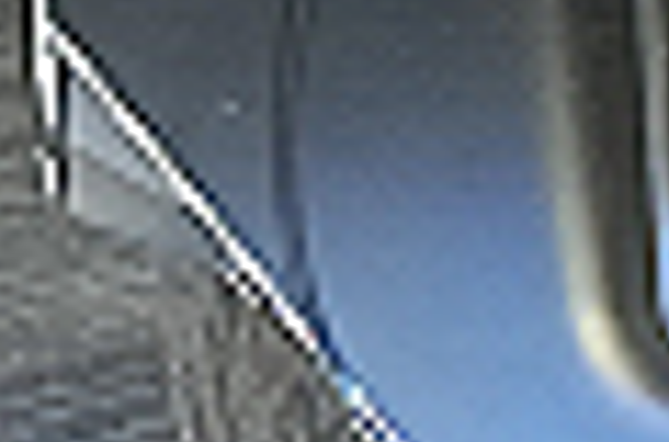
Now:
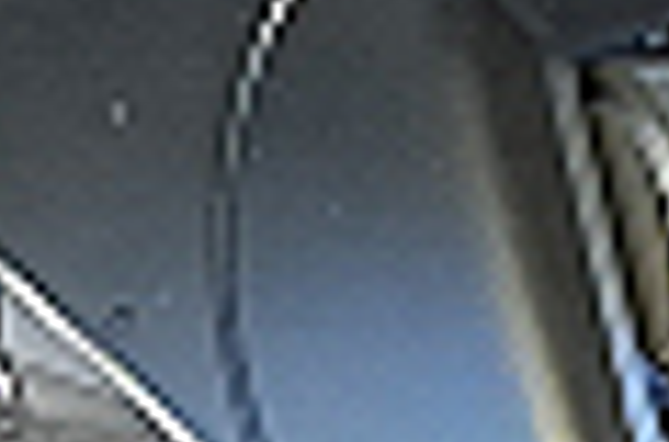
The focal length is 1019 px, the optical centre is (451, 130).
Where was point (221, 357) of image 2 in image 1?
[277, 183]
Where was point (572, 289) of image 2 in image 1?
[624, 157]
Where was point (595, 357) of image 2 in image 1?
[636, 224]
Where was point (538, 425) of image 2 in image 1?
[569, 280]
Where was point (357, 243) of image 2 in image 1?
[421, 87]
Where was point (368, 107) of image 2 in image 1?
out of view
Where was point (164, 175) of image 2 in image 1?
out of view
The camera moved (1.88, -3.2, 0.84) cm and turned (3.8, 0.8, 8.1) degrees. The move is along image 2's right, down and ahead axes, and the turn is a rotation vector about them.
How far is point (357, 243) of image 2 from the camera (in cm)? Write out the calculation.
Match in image 1: (421, 87)
Lens distortion: small
Without the rotation = (421, 87) rotated by (-3.8, -0.8, -8.1) degrees = (406, 160)
Shift in y = 160 - 243 = -83 px
Pixels from centre = 160 - 130 = 30 px
Depth = (focal length × move down - pixels from centre × move ahead) / shift = (1019 × (-3.2) - 30 × 0.84) / (-83) = (-3260.8 - 25.2) / (-83) = -3286 / (-83) = 39.6 cm
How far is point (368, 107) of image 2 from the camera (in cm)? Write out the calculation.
Match in image 1: out of view, so can't triangulate
Depth ≈ 40.4 cm
